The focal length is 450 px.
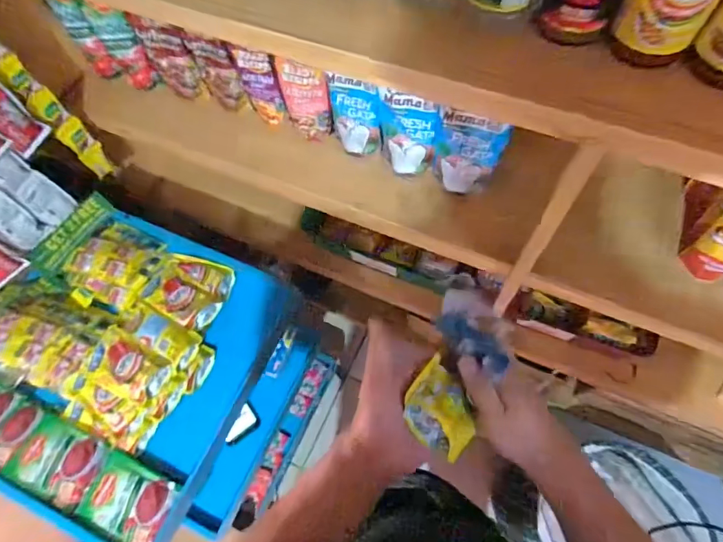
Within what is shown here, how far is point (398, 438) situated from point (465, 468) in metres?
0.07

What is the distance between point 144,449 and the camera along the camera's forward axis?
2.336 feet

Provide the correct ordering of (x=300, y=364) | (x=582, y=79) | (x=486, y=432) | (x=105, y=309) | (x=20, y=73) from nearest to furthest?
(x=582, y=79), (x=486, y=432), (x=20, y=73), (x=105, y=309), (x=300, y=364)

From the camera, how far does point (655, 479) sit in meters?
0.92

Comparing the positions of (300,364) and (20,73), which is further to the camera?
(300,364)

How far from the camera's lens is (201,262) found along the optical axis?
83.0 centimetres

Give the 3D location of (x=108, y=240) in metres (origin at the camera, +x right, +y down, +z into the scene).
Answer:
(-0.443, -0.055, 0.804)

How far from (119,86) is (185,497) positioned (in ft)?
2.42

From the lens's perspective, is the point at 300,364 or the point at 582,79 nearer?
the point at 582,79

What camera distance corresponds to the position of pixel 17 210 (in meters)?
0.71

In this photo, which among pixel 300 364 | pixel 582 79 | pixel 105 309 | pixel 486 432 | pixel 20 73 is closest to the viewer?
pixel 582 79

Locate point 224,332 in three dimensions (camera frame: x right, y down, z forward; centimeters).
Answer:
(-23.1, 10.3, 77.6)

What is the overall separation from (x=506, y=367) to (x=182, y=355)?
20.30 inches

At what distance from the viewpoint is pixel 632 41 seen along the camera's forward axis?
1.057ft

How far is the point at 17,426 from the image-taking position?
72.2cm

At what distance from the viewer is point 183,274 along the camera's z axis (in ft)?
2.66

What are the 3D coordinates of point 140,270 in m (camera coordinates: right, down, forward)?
(-0.385, -0.003, 0.801)

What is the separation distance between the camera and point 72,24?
70.8 cm

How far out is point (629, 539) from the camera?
38.4cm

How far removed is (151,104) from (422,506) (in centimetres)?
88.2

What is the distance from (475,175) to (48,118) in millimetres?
656

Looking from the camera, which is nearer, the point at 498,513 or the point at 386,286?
the point at 498,513

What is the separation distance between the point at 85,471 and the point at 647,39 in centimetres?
85.9
